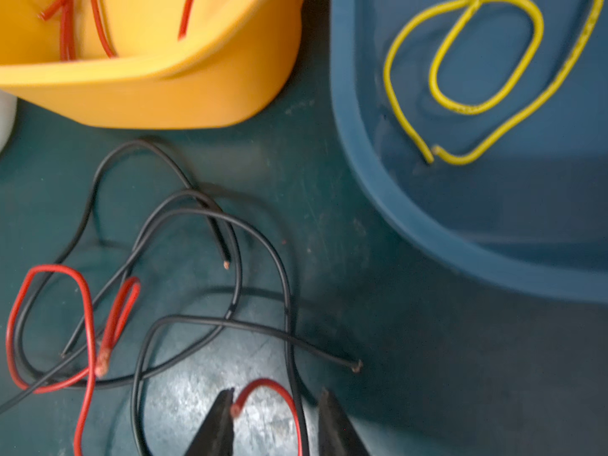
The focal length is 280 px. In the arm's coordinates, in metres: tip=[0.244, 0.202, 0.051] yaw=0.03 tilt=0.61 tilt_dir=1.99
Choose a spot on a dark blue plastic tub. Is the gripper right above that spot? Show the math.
Dark blue plastic tub: pixel (545, 220)
Where the gripper would land: (292, 368)
Offset right in the image: about 0.102 m
Offset up in the image: about 0.060 m
Image right, in the arm's axes = (cos(yaw), sin(yaw)) = (cos(0.03), sin(0.03)) = (1.000, 0.030)
Image up, in the arm's axes = (-sin(yaw), cos(yaw)) = (-0.030, 1.000)
Move = offset right * image right + offset up * image up = 0.102 * (1.000, 0.030) + 0.060 * (-0.030, 1.000) = (0.100, 0.063) m
Goal = tip + move = (0.244, 0.202) + (0.100, 0.063) = (0.344, 0.265) m
Distance to move = sqrt(0.100^2 + 0.063^2) = 0.118 m
Lined up (within 0.02 m)? 0.118 >= 0.02, so no
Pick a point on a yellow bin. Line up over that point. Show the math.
Yellow bin: pixel (200, 81)
Where the gripper would land: (292, 368)
Offset right in the image: about -0.021 m
Offset up in the image: about 0.103 m
Image right, in the arm's axes = (cos(yaw), sin(yaw)) = (cos(0.03), sin(0.03)) = (1.000, 0.030)
Image up, in the arm's axes = (-sin(yaw), cos(yaw)) = (-0.030, 1.000)
Move = offset right * image right + offset up * image up = -0.021 * (1.000, 0.030) + 0.103 * (-0.030, 1.000) = (-0.024, 0.102) m
Goal = tip + move = (0.244, 0.202) + (-0.024, 0.102) = (0.220, 0.304) m
Distance to move = sqrt((-0.024)^2 + 0.102^2) = 0.105 m
Lined up before the move (within 0.02 m)? 0.105 >= 0.02, so no
